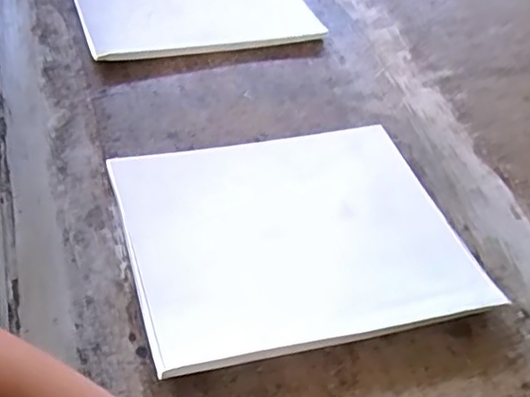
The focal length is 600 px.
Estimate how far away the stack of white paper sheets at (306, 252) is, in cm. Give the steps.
Edge pixels: (152, 364), (506, 295)
Physical size ≈ 30.6 cm
Size in pixels = √((506 − 152)² + (364 − 295)²) = 361 px
Depth = focal length × physical size ÷ size in pixels = 600 × 30.6 ÷ 361 = 50.9 cm
